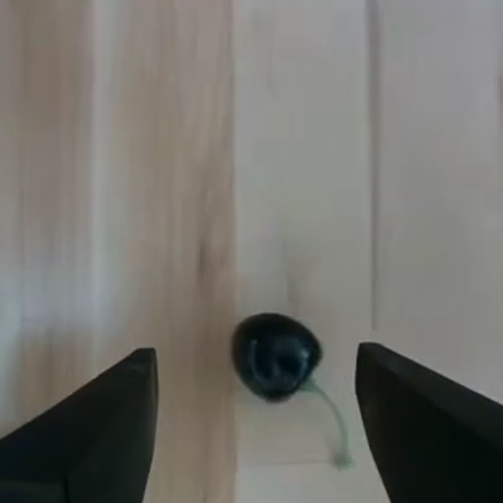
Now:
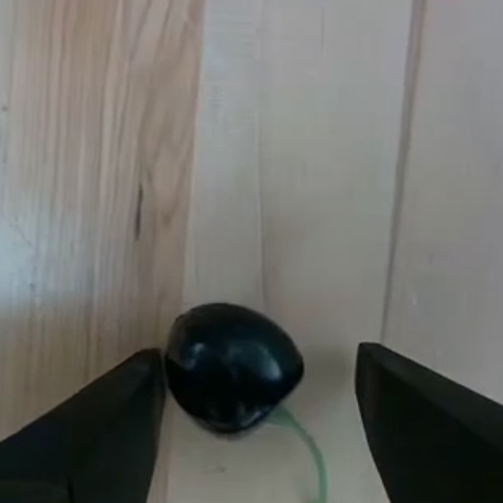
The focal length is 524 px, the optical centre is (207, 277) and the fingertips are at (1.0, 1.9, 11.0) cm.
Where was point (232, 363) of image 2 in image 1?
[277, 352]
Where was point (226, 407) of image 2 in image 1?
[272, 382]
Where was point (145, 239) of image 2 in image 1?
[208, 274]
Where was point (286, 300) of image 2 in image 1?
[306, 307]
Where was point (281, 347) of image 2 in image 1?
[308, 340]
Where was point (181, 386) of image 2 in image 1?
[243, 369]
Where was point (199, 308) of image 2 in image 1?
[251, 317]
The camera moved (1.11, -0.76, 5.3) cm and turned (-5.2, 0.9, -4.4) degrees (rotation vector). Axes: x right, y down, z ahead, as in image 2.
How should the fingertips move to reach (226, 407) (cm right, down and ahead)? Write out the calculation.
In image 1: (272, 382)
Lens distortion: small
Corrected for the turn = (272, 382) rotated by (5.2, -0.9, 4.4) degrees = (256, 337)
Shift in y = 337 - 407 = -70 px
Pixels from centre = 337 - 277 = 60 px
Depth = (focal length * move down - pixels from centre * move ahead) / shift = (524 * (-0.76) - 60 * 5.3) / (-70) = (-398.24 - 318) / (-70) = -716.24 / (-70) = 10.2 cm
Right of the camera = (x - centre x) * depth / focal length = (226 - 207) * 10.2 / 524 = 0.4 cm
Down from the camera = (y - centre y) * depth / focal length = (407 - 277) * 10.2 / 524 = 2.5 cm
From the fingertips = (right, down, depth) - fingertips = (0.4, 2.5, 10.2) - (1.0, 1.9, 11.0) = (-0.6, 0.6, -0.8) cm
Between the fingers? yes
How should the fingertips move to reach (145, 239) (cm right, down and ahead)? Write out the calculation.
In image 1: (208, 274)
Lens distortion: small
Corrected for the turn = (208, 274) rotated by (5.2, -0.9, 4.4) degrees = (202, 226)
Shift in x = 202 - 145 = 57 px
Pixels from centre = 202 - 207 = -5 px
Depth = (focal length * move right - pixels from centre * move ahead) / shift = (524 * 1.11 - (-5) * 5.3) / 57 = (581.64 - (-26.5)) / 57 = 608.14 / 57 = 10.7 cm
Right of the camera = (x - centre x) * depth / focal length = (145 - 207) * 10.7 / 524 = -1.3 cm
Down from the camera = (y - centre y) * depth / focal length = (239 - 277) * 10.7 / 524 = -0.8 cm
From the fingertips = (right, down, depth) - fingertips = (-1.3, -0.8, 10.7) - (1.0, 1.9, 11.0) = (-2.3, -2.7, -0.3) cm
Between the fingers? no
